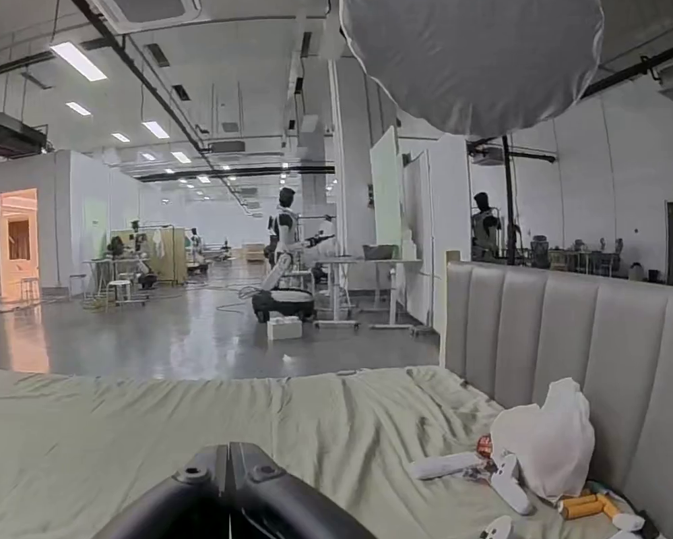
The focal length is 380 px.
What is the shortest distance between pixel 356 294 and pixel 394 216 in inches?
67.56

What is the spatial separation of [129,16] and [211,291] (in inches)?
183.36

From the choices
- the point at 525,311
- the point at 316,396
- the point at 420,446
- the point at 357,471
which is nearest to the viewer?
the point at 357,471

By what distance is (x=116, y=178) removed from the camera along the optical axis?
670.9 centimetres

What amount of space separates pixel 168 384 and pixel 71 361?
8.136ft

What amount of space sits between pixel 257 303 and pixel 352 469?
3.68 meters

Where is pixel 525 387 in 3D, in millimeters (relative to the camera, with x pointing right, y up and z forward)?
(449, -260, 812)

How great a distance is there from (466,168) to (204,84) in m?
6.69

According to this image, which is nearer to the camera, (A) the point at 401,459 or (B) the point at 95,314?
(A) the point at 401,459

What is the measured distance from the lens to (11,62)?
3437 millimetres

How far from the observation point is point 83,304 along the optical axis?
519.9cm

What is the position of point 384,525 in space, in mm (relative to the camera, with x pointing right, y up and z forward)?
(94, -382, 505)

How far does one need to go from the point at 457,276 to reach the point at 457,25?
29.97 inches

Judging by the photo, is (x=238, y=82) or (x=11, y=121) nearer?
(x=11, y=121)

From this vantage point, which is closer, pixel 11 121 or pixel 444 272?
pixel 444 272

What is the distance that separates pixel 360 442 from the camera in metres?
0.76

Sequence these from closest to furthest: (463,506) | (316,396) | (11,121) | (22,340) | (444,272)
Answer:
1. (463,506)
2. (316,396)
3. (444,272)
4. (22,340)
5. (11,121)

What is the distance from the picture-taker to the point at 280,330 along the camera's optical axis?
3568 millimetres

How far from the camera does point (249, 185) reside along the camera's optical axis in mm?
7193

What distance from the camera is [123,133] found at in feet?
21.69

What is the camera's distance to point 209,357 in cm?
304.2

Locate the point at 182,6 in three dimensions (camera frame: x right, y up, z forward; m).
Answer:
(-1.286, 2.531, 2.880)

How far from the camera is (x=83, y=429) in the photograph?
2.281ft
